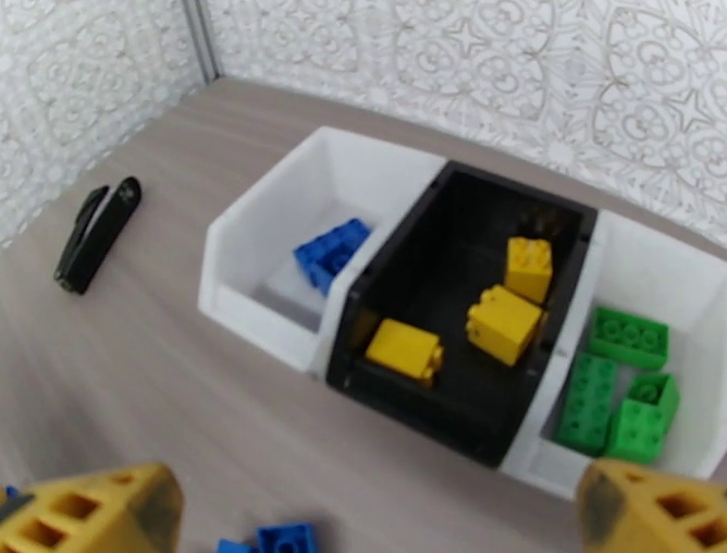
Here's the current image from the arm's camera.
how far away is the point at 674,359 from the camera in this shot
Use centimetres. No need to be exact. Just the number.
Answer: 28
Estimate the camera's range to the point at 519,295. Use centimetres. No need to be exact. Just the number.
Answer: 32
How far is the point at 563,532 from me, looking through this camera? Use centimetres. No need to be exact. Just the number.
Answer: 22
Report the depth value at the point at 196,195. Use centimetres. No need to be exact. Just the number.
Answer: 47
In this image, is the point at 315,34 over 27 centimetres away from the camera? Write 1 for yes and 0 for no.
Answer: 1
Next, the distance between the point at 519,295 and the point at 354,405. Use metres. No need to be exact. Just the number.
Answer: 0.14
